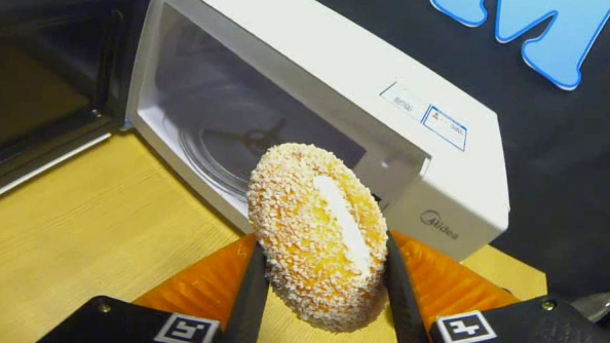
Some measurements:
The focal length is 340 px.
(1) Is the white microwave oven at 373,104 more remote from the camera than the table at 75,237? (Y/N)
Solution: N.
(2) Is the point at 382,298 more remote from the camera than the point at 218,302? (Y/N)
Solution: Y.
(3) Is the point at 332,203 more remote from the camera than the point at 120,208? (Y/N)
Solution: N.
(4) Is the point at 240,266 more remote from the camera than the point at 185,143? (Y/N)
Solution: N.
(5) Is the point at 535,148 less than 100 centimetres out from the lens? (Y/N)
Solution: Y.
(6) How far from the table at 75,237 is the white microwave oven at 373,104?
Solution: 32.4 centimetres.
